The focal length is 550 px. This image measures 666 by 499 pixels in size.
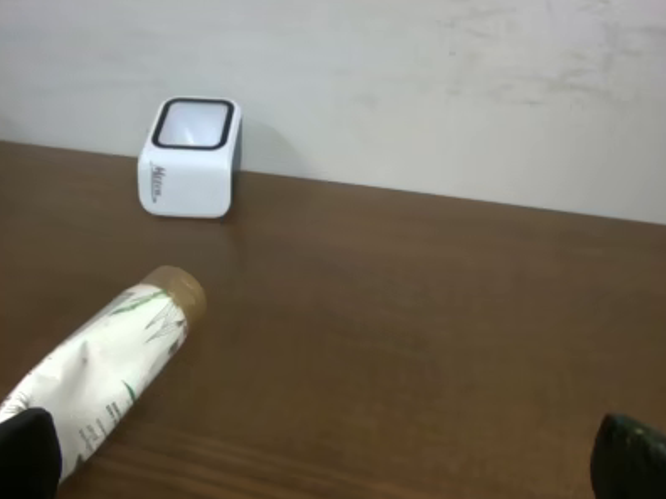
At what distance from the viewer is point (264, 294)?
435 millimetres

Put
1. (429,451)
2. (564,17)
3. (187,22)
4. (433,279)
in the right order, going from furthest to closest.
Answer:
(187,22), (564,17), (433,279), (429,451)

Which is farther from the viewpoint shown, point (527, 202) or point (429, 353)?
point (527, 202)

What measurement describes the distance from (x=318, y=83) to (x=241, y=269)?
244 mm

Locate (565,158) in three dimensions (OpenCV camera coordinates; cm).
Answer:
(24.9, -9.7, 58.4)

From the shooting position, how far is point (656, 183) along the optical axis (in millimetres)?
579

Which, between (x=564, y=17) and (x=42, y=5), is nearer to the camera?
(x=564, y=17)

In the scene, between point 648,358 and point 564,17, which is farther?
point 564,17

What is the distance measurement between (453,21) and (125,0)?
1.158 feet

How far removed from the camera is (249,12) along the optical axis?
1.868 feet

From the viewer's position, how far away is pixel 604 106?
0.552 m

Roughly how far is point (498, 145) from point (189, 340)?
39.0 cm

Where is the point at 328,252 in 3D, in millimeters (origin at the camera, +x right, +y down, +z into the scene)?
(-4, 3, 500)

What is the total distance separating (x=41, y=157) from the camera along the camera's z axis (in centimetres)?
65.7

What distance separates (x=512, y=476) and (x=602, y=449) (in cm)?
23.2

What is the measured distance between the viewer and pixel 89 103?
25.63 inches

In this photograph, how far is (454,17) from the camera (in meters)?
0.537

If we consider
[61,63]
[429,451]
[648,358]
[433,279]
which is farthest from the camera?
[61,63]

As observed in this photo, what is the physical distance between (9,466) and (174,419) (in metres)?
0.251

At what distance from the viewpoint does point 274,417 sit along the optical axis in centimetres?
32.4

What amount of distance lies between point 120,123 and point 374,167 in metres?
0.314

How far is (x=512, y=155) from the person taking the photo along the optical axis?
592 mm

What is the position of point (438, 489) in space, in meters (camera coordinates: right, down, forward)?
(0.055, 0.126, 0.289)
